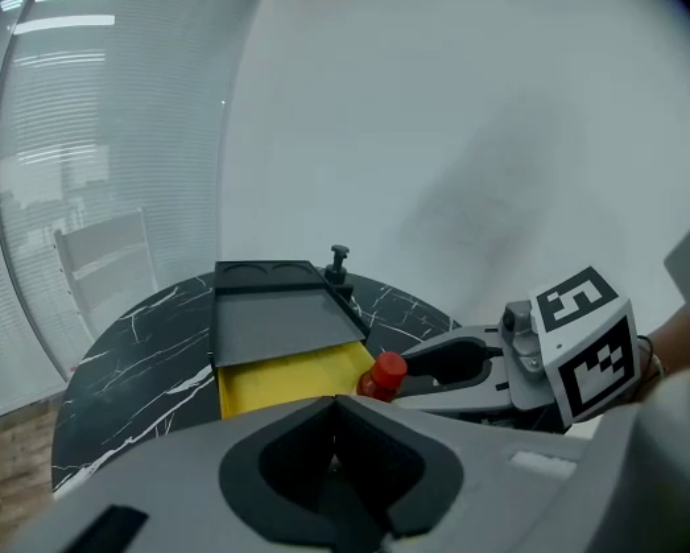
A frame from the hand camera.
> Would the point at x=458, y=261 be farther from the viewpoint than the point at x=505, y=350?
Yes
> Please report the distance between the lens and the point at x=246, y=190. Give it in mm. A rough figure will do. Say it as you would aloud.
Nine hundred ninety-seven millimetres
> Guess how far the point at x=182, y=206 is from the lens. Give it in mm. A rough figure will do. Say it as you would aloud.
Seven hundred eighty-six millimetres
